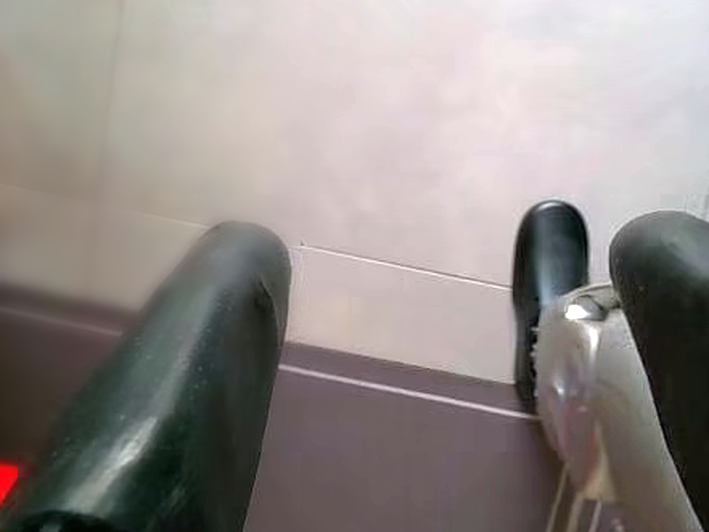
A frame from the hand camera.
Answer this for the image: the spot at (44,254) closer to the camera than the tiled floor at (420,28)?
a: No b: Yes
a
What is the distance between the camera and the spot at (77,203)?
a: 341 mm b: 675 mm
b
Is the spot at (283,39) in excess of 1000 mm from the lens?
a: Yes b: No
b
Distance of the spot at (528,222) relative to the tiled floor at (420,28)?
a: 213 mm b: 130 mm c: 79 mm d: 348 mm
a
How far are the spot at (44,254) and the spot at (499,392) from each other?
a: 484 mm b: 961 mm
a
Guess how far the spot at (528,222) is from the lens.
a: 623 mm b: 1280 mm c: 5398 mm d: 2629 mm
a
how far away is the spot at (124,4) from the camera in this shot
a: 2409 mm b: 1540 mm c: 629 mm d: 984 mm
c
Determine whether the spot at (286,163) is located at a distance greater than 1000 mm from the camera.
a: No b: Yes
a
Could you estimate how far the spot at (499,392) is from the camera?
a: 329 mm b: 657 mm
b
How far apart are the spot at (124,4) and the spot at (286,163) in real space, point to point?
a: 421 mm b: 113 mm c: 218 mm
c
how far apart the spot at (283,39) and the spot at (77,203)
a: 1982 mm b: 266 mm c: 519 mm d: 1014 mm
b
